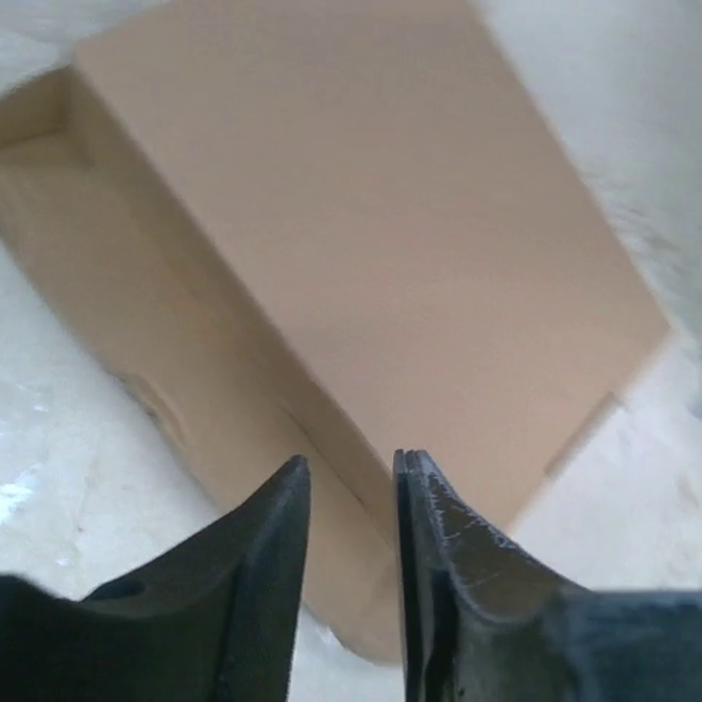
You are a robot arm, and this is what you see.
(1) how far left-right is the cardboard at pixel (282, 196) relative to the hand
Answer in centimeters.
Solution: I'd say 3.6 cm to the left.
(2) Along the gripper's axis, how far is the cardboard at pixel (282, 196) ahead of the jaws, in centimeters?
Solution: Estimated 13.5 cm.
